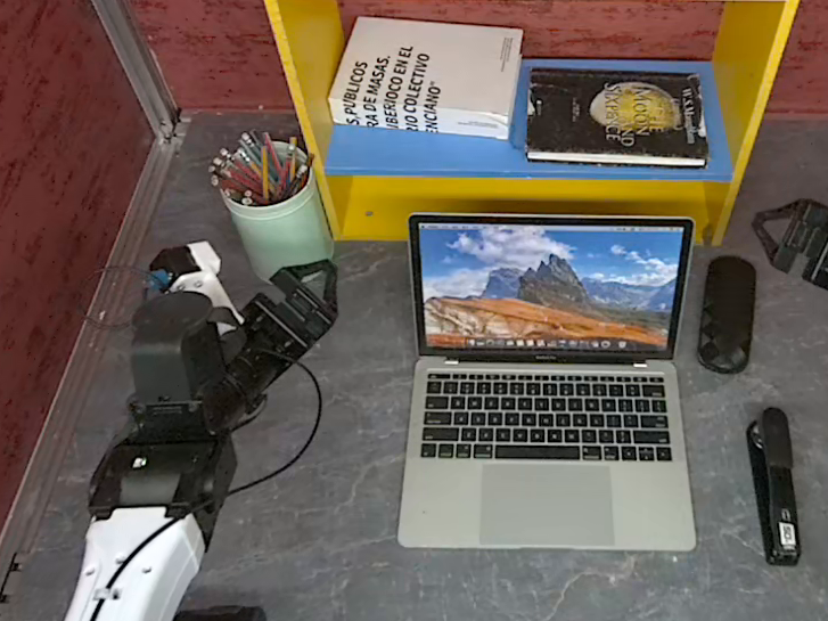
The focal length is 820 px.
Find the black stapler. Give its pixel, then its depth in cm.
(781, 536), 82.1 cm
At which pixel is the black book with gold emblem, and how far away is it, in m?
(616, 119), 1.009 m
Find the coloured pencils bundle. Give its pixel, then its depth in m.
(261, 169), 0.968 m
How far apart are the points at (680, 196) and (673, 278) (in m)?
0.24
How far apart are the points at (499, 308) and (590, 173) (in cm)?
19.6
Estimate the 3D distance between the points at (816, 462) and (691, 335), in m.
0.20
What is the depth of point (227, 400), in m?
0.65
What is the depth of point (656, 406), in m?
0.94
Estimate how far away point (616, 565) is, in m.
0.83
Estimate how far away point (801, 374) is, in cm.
97.3
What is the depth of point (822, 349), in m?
0.99
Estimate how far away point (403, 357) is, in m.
0.98
